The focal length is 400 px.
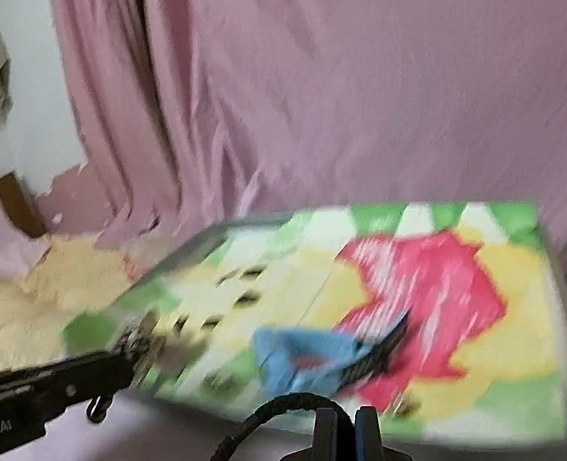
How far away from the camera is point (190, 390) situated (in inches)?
9.78

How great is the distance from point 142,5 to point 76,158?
89.0cm

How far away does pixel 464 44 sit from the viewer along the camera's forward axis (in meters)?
0.787

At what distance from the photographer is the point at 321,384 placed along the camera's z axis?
0.645ft

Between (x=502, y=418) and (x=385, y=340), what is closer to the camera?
(x=502, y=418)

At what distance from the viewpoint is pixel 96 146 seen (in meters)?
1.671

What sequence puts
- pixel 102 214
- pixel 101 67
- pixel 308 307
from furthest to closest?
pixel 102 214, pixel 101 67, pixel 308 307

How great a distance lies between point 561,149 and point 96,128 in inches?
67.64

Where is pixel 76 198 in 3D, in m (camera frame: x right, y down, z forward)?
(-1.135, -0.225, 1.988)

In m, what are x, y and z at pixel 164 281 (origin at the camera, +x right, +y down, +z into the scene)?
(-0.120, 0.047, 0.390)

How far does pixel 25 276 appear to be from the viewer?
1.798 meters

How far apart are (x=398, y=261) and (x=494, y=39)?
73.7 centimetres

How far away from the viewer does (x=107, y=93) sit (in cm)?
148.1

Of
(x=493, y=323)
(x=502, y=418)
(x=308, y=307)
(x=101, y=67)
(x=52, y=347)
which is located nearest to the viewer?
(x=502, y=418)

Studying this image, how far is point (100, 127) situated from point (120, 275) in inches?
27.88

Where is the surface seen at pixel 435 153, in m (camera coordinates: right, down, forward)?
(0.352, -0.197, 0.897)

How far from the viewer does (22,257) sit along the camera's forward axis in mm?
1943

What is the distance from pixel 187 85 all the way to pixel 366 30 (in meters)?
0.524

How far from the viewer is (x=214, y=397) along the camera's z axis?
9.26 inches

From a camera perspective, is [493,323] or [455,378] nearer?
[455,378]

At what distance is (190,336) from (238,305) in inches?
1.98

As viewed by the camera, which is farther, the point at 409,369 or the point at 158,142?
the point at 158,142

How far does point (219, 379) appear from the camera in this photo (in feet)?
0.823
